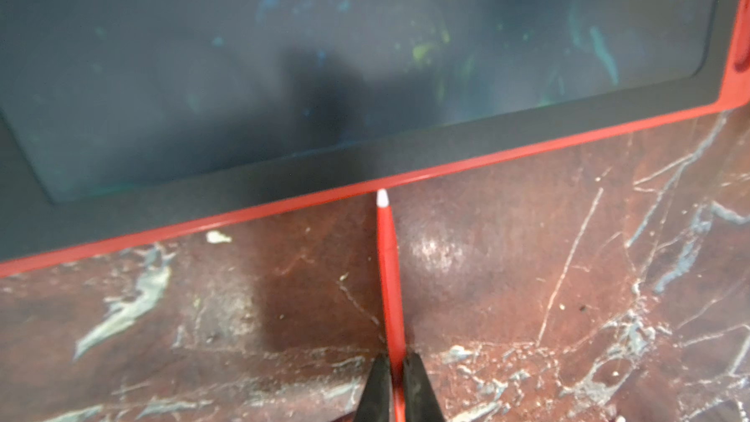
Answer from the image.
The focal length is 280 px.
[INFO] viewer distance to the writing tablet at x=434, y=155: 7.6 centimetres
[INFO] distance from fingertips to the slim red stylus at x=388, y=272: 3.4 centimetres
[INFO] claw alignment to the writing tablet at x=434, y=155: right 1.0 centimetres and up 6.6 centimetres
